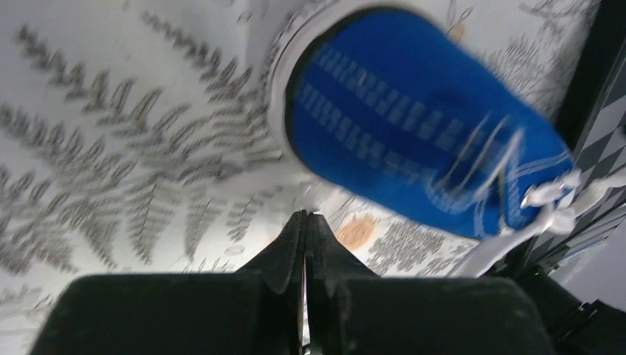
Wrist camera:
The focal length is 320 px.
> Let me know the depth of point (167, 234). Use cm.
13.2
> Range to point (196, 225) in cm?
13.6
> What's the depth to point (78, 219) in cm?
11.1
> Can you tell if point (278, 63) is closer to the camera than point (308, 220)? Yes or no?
Yes.
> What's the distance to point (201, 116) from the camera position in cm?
11.0
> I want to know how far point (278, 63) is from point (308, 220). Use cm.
6.1
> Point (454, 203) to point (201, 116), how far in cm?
9.5
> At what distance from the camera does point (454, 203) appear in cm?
11.3
